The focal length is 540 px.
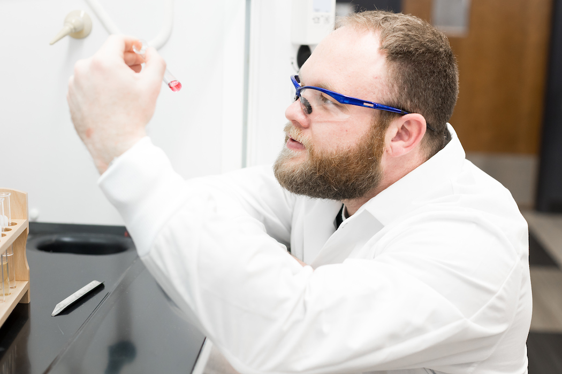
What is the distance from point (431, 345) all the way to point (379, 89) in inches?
17.4

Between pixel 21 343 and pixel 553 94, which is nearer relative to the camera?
pixel 21 343

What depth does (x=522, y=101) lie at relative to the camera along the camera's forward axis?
157 inches

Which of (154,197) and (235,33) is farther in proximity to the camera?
(235,33)

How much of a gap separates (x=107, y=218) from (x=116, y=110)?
0.80 metres

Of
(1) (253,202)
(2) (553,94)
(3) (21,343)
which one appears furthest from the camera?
(2) (553,94)

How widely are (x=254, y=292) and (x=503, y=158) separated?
385 centimetres

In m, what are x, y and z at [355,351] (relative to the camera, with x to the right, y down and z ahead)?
(0.09, 0.21, 0.68)

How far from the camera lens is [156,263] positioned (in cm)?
68

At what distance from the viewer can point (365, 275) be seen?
2.34 feet

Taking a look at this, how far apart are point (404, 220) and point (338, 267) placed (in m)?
0.18

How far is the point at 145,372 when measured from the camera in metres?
0.76

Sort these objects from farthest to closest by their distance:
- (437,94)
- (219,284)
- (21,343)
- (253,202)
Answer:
(253,202)
(437,94)
(21,343)
(219,284)

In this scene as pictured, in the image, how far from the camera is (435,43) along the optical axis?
0.98 m

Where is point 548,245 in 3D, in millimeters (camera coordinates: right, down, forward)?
(1661, 363, 3344)

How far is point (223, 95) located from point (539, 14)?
3310 mm

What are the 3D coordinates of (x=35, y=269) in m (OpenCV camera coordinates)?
(-0.51, 0.17, 1.12)

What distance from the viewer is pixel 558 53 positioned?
3.69 metres

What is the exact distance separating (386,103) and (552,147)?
336 cm

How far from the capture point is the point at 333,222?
1143mm

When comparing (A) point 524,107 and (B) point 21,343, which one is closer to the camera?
(B) point 21,343

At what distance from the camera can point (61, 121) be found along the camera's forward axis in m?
1.36

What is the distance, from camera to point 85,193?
1413mm
